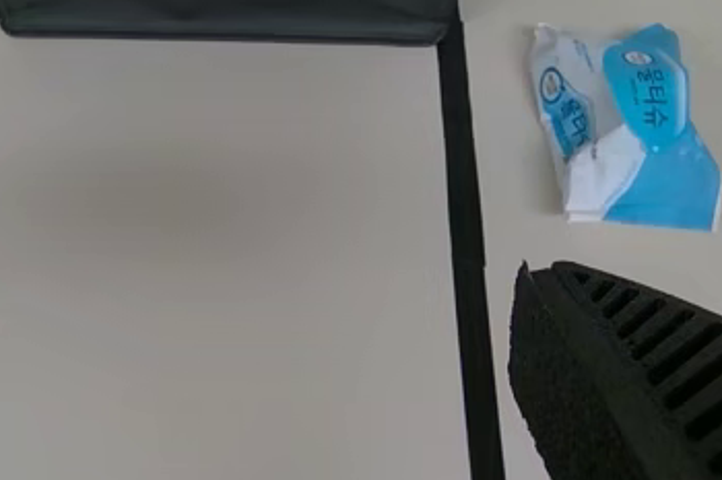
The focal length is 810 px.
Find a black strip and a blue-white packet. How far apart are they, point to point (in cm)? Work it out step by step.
Black strip: pixel (458, 122), depth ≈ 51.5 cm
Blue-white packet: pixel (632, 159), depth ≈ 45.0 cm
Difference across the image ≈ 8.9 cm
Depth difference = 51.5 − 45.0 = 6.5 cm
Straight-line distance = √(difference across the image² + depth difference²) = √(8.9² + 6.5²) = 11.0 cm
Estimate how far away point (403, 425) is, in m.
0.432
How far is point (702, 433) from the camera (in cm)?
8.1
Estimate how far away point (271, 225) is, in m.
0.482
